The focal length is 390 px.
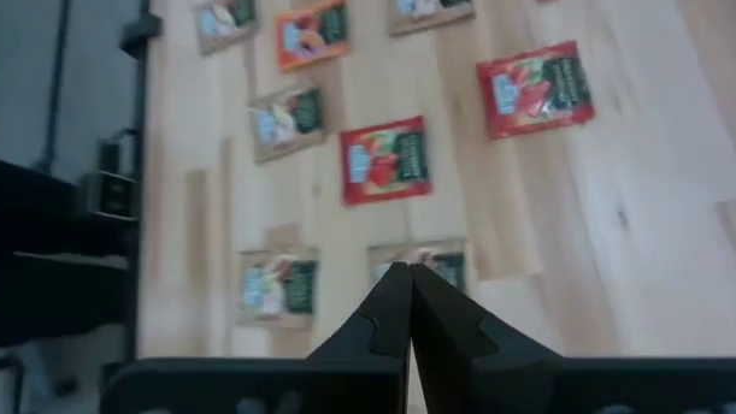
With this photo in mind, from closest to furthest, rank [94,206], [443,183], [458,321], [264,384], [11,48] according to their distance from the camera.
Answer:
[264,384] < [458,321] < [443,183] < [94,206] < [11,48]

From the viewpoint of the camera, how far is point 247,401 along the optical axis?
36 mm

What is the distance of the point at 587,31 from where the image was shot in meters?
0.30

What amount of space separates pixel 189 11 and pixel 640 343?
0.53 meters

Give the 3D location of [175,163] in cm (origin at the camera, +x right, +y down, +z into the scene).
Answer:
(-19.9, -4.5, 40.4)

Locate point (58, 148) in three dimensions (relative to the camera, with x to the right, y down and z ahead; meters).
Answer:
(-1.391, -0.262, 1.753)

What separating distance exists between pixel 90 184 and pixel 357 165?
0.25 meters

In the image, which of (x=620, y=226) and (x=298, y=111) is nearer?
(x=620, y=226)

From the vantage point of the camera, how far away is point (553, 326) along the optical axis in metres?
0.26

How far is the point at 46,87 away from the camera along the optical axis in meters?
1.88

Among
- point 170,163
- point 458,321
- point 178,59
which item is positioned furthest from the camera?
point 178,59

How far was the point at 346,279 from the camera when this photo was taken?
1.037ft

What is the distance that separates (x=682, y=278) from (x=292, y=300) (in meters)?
0.28

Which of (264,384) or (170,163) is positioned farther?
(170,163)

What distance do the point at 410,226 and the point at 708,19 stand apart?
25.7 centimetres

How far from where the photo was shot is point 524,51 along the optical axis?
0.31 meters

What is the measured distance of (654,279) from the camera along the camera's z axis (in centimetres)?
24.8

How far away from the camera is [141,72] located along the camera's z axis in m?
0.45

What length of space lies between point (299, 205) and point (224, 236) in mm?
80

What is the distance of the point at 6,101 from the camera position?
1966 millimetres

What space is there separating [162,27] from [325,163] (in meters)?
0.29

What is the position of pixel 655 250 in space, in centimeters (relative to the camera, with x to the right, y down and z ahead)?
(18.8, 2.9, 25.1)

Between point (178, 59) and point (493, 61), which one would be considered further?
point (178, 59)
